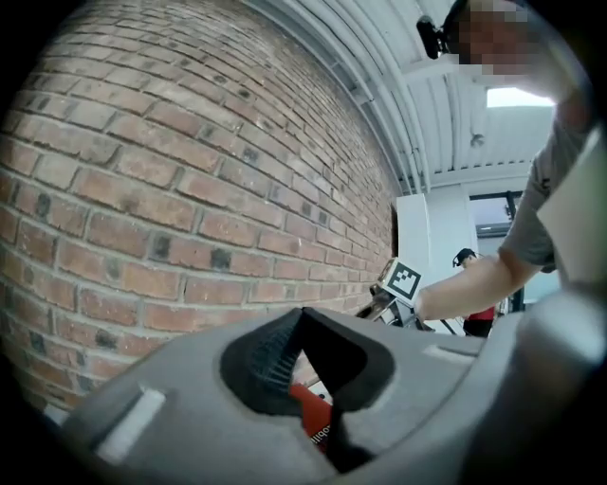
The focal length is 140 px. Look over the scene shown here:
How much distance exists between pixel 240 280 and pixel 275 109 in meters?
0.486

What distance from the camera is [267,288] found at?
1.032 feet

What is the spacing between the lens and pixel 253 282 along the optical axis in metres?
0.291

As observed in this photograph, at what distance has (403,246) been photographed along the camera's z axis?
110.4 cm

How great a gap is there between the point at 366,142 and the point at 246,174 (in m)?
1.064

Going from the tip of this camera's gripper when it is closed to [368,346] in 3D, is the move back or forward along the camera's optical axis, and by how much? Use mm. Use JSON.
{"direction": "back", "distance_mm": 61}

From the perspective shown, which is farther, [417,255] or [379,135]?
[379,135]

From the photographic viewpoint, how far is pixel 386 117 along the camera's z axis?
43.81 inches

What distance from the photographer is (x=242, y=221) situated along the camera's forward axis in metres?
0.280

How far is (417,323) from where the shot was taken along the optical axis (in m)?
0.199

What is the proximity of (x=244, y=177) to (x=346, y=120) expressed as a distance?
0.822 meters

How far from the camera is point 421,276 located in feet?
0.684

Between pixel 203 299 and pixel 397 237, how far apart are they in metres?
1.761

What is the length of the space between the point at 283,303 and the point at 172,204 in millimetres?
319

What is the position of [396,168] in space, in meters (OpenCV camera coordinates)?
(1.529, -1.197, 1.962)

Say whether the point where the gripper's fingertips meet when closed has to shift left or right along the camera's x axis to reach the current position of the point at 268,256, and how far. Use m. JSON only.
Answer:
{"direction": "left", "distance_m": 0.088}

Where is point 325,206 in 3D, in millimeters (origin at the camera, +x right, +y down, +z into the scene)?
(76, -118, 485)

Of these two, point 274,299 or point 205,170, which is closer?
point 205,170

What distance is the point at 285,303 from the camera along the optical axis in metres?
0.346

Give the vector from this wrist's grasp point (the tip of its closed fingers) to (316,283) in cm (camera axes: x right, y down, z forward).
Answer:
(3.1, 8.1, 32.4)

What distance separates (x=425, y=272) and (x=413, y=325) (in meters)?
1.074

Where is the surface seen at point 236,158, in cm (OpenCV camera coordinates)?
(-14.5, -17.8, 26.8)

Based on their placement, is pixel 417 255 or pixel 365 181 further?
pixel 417 255

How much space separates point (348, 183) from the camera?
2.041 ft

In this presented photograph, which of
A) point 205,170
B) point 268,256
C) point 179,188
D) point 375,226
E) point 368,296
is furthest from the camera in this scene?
point 375,226

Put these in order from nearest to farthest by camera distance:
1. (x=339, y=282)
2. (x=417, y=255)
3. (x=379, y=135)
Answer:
(x=339, y=282) < (x=417, y=255) < (x=379, y=135)

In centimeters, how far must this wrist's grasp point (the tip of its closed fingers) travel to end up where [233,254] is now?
21.4
